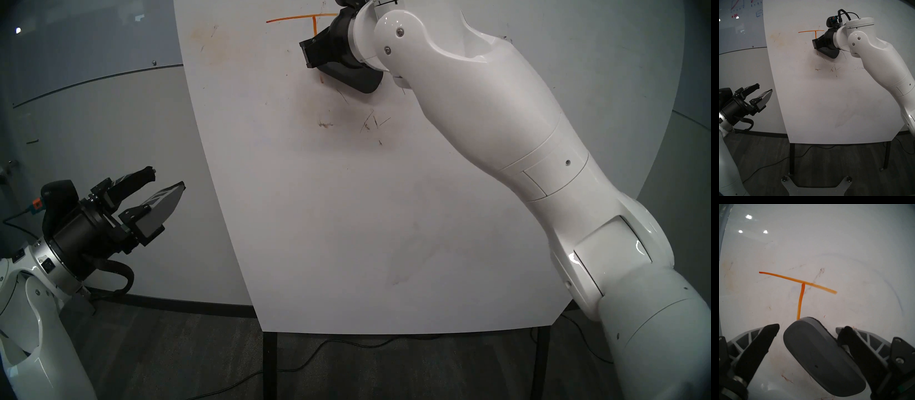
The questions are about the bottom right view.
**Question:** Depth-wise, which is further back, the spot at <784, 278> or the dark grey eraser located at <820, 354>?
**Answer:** The spot at <784, 278>.

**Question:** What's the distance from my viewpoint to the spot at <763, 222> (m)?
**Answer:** 0.122 m.

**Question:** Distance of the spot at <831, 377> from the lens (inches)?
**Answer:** 4.1 in.

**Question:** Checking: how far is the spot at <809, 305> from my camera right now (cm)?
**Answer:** 12.4 cm.

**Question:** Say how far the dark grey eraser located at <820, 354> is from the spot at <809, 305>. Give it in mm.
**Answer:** 60 mm.

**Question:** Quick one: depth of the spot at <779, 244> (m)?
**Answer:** 0.121 m.

